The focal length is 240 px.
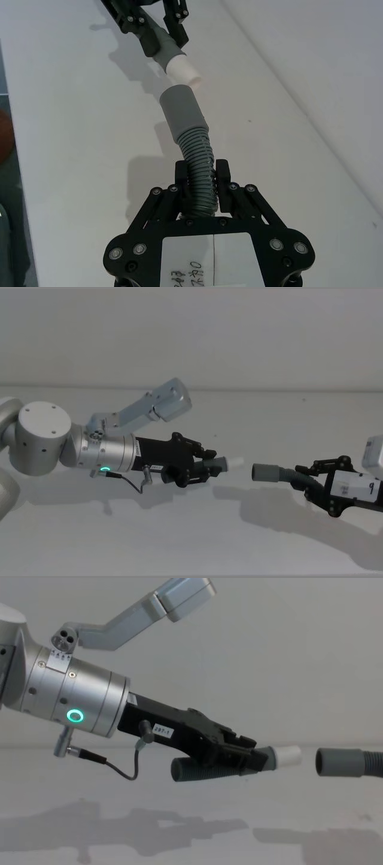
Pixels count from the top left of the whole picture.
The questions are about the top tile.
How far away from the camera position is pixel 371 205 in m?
0.382

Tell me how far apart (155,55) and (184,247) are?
167mm

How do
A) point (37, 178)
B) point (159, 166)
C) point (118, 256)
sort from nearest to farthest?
point (118, 256) < point (37, 178) < point (159, 166)

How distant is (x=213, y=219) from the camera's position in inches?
4.77

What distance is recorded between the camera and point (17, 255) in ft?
2.187

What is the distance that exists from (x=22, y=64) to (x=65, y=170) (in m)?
0.165

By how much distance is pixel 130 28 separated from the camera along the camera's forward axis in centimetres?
20.1

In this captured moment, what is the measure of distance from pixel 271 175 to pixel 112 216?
22.9 cm

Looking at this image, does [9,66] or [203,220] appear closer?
[203,220]

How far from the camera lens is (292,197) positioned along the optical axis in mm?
340

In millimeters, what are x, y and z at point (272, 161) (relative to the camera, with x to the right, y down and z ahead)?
(122, 28, 363)

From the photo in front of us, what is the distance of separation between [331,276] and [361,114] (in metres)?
0.274

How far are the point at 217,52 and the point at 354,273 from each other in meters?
0.411

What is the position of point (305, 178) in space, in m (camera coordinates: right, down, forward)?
(0.176, 0.055, 0.367)

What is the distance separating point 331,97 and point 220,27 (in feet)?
0.880

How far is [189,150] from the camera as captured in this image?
16.8 centimetres

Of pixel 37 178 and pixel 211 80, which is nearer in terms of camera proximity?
pixel 37 178

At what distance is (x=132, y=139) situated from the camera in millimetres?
298

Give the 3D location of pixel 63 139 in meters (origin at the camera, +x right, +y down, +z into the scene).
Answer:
(-0.146, -0.005, 0.264)

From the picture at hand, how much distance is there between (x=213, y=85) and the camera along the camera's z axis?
0.406m

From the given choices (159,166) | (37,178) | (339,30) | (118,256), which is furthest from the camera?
(339,30)

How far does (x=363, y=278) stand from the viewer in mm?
307

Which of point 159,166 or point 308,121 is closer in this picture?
point 159,166
